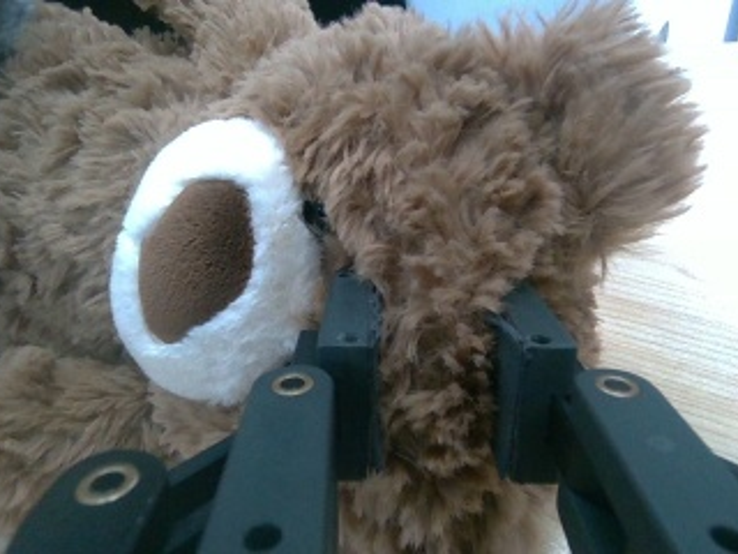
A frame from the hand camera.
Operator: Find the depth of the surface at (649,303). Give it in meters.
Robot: About 0.178 meters from the camera.
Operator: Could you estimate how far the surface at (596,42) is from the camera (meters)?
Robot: It's 0.086 meters away.
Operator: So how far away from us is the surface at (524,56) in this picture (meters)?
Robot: The depth is 0.089 meters.
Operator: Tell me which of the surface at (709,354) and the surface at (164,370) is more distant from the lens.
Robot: The surface at (709,354) is further.
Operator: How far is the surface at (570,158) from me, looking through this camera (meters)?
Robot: 0.087 meters from the camera.
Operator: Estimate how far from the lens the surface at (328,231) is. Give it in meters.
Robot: The depth is 0.091 meters.
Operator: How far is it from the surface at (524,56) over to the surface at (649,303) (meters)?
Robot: I get 0.126 meters.
